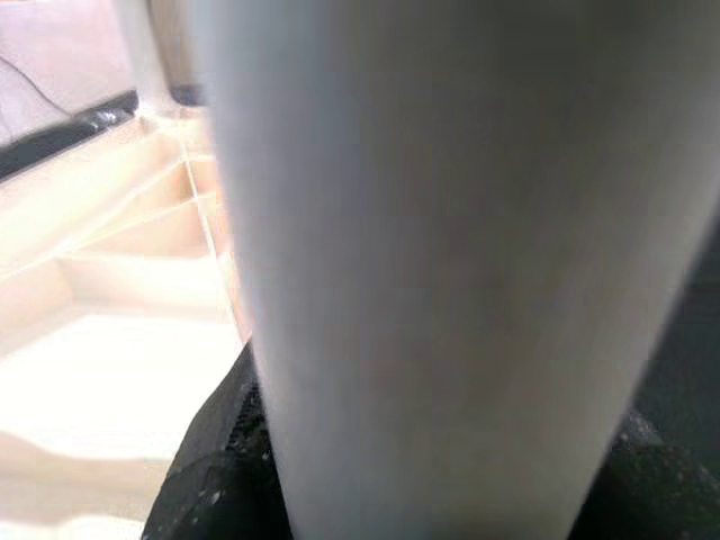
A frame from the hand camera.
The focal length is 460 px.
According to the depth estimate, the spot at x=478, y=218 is 4.0 cm from the camera.
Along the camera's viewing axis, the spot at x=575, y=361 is 5.0 cm out.
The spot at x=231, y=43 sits 3.9 cm from the camera.
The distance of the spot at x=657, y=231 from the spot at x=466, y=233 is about 2.0 cm.
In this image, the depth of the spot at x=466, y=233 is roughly 4.1 cm.
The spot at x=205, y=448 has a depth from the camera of 6.1 cm.
